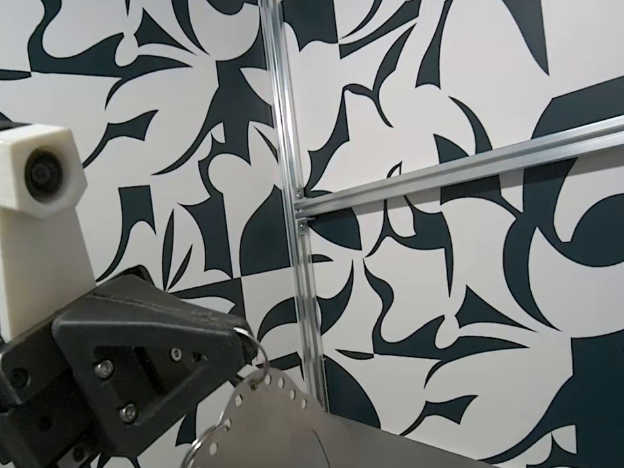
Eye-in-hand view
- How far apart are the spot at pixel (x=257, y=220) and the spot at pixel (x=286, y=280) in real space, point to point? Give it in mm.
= 132
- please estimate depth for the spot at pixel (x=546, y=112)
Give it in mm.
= 610
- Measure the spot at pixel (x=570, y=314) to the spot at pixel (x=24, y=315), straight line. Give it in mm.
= 614
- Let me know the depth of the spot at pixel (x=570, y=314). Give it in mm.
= 600
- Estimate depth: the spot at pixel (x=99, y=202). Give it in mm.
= 688
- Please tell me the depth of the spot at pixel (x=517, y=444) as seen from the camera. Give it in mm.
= 646
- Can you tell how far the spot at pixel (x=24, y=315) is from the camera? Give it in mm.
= 179
